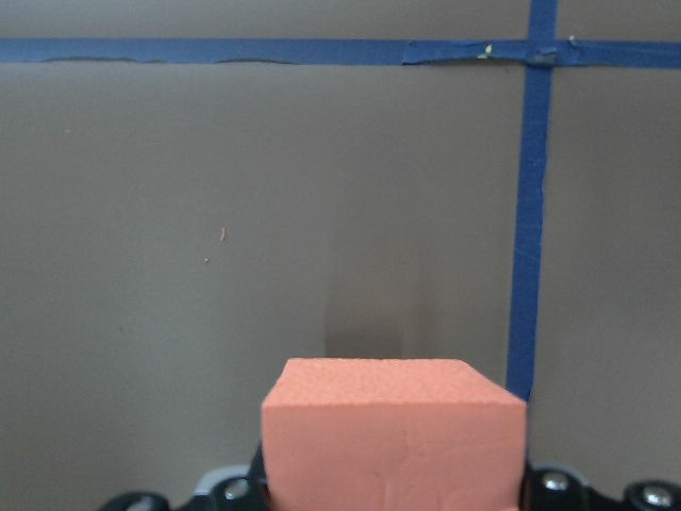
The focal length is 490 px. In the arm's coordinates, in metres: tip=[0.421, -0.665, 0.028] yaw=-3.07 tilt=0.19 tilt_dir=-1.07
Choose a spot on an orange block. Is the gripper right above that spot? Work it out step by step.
Orange block: at (365, 435)
Spot straight below the gripper: (379, 434)
Error right in the picture ~ -0.002 m
Error up in the picture ~ 0.015 m
Picture right, in the arm's axes = (cos(yaw), sin(yaw)) = (cos(-3.07), sin(-3.07)) = (-0.997, -0.072)
Picture up, in the arm's axes = (-sin(yaw), cos(yaw)) = (0.072, -0.997)
Move = error right * picture right + error up * picture up = -0.002 * (-0.997, -0.072) + 0.015 * (0.072, -0.997) = (0.003, -0.015) m
Goal = tip + move = (0.421, -0.665) + (0.003, -0.015) = (0.424, -0.680) m
Length of the move = sqrt(0.003**2 + (-0.015)**2) = 0.015 m
Lined up (within 0.02 m)? 0.015 < 0.02, so yes
